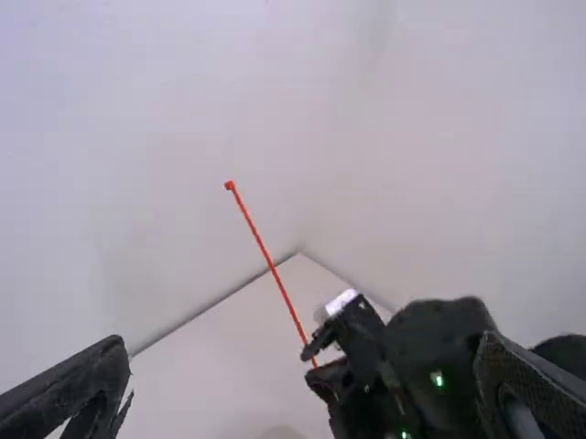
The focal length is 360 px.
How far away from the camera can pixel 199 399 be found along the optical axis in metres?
0.606

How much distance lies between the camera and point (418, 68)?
0.829 m

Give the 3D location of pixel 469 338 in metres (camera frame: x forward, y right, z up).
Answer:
(0.205, 0.097, -0.067)

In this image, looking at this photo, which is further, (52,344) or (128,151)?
(52,344)

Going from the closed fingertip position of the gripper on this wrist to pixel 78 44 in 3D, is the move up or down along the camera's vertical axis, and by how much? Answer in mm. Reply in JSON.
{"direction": "up", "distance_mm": 205}

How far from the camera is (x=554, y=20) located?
683mm

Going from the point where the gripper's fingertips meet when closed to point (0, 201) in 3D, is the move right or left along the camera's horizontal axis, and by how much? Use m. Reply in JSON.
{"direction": "left", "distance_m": 0.288}

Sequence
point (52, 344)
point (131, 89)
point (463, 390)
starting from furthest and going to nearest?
1. point (52, 344)
2. point (131, 89)
3. point (463, 390)

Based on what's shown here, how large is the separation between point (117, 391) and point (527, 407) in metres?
0.094

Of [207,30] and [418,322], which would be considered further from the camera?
[207,30]

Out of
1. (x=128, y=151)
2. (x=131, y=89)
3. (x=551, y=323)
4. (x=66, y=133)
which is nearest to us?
(x=66, y=133)

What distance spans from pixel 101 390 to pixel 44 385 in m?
0.017

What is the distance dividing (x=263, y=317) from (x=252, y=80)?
0.518 metres

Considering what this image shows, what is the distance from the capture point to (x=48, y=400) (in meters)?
0.065

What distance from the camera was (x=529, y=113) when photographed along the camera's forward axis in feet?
2.437

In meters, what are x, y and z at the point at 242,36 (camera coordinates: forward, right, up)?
(0.500, -0.083, 0.263)

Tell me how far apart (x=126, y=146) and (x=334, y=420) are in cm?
37.8

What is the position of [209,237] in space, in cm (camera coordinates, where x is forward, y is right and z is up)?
(67.8, -17.4, -2.7)

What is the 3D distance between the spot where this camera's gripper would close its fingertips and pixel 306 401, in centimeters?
65.5

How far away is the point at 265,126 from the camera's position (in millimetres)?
650

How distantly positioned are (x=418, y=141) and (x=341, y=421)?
0.739 m

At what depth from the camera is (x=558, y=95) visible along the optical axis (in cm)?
71.1

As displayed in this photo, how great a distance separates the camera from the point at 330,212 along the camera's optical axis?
1.052m

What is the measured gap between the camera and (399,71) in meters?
0.852

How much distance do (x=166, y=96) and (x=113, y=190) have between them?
0.446 feet

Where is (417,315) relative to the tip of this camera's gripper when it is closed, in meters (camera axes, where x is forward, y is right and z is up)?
(0.149, 0.079, -0.029)

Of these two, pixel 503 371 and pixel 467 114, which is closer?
pixel 503 371
